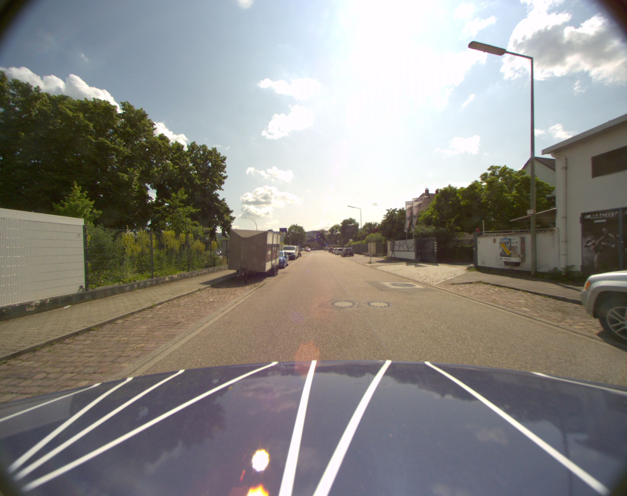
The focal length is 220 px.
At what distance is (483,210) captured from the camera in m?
18.2

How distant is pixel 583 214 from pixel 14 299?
1632 centimetres

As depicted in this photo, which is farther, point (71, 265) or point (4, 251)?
point (71, 265)

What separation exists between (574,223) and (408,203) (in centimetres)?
1388

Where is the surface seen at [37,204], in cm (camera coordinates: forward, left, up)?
(1350, 1702, 282)

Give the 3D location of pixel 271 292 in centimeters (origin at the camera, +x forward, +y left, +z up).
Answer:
(892, 177, -170)

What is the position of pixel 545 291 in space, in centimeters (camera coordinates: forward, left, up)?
(681, -714, -127)

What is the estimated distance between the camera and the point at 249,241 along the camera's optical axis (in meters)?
10.8

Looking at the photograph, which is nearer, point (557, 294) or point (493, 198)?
point (557, 294)

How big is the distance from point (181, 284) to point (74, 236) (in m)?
4.03

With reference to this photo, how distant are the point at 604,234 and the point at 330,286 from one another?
8.64 m

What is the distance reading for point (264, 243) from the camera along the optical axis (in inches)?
443

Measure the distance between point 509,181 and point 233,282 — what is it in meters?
22.9

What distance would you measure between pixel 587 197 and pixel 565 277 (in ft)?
8.58

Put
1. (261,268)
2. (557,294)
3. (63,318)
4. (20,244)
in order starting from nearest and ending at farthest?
(63,318), (20,244), (557,294), (261,268)

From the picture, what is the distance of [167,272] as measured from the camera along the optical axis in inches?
439

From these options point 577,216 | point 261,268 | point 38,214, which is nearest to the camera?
point 577,216

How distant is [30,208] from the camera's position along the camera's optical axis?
44.2 feet

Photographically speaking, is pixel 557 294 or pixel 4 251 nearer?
pixel 4 251

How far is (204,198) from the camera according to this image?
23212 millimetres

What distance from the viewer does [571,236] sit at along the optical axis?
7.32 metres

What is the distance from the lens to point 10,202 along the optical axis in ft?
40.8

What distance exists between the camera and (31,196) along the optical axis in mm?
12785
